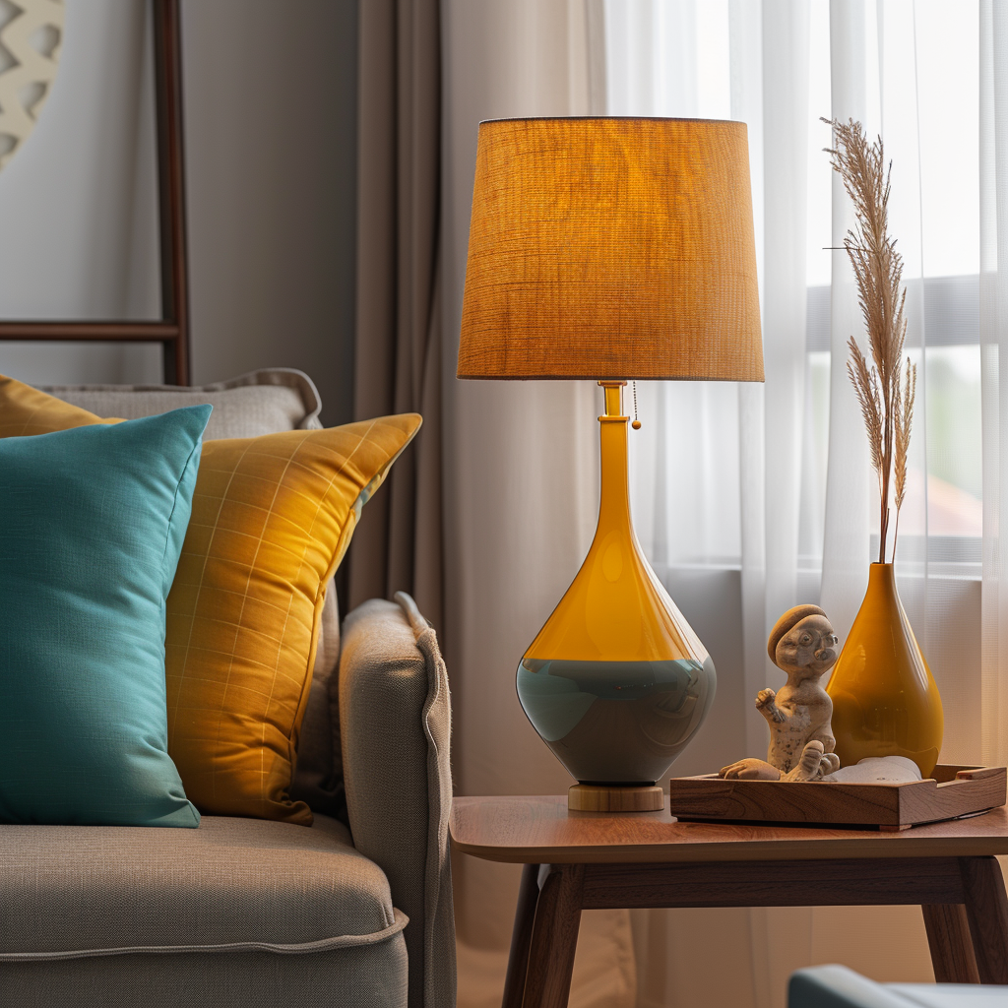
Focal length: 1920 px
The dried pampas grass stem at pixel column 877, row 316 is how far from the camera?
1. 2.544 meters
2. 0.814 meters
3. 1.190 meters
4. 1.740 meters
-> 4.
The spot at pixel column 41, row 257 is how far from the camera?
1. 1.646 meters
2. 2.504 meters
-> 2.
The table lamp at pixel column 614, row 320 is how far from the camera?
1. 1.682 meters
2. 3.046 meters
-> 1.
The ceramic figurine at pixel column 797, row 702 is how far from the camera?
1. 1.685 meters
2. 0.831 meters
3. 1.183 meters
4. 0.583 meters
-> 1.
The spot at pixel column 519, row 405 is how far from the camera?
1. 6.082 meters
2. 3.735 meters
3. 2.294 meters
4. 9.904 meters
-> 3.
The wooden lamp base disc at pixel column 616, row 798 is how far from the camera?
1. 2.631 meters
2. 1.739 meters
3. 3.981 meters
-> 2.
